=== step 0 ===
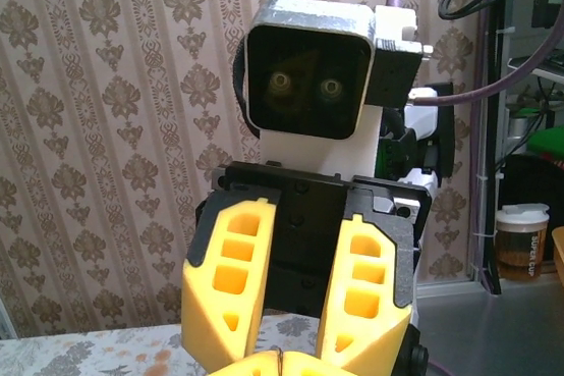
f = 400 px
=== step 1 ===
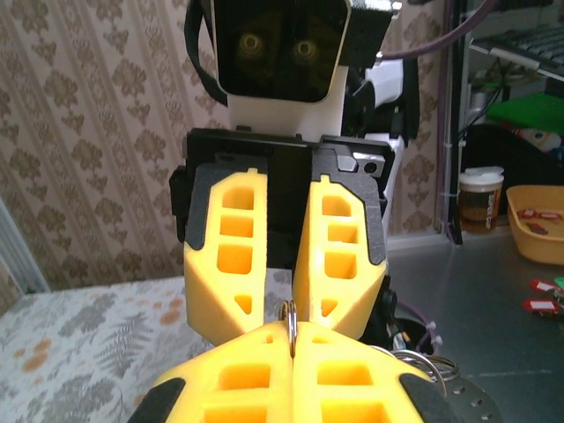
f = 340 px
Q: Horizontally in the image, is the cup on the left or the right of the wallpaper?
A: right
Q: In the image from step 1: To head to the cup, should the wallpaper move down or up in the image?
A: down
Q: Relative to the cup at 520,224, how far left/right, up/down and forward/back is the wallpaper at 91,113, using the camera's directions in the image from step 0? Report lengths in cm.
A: left 76.5cm, up 19.6cm, back 0.6cm
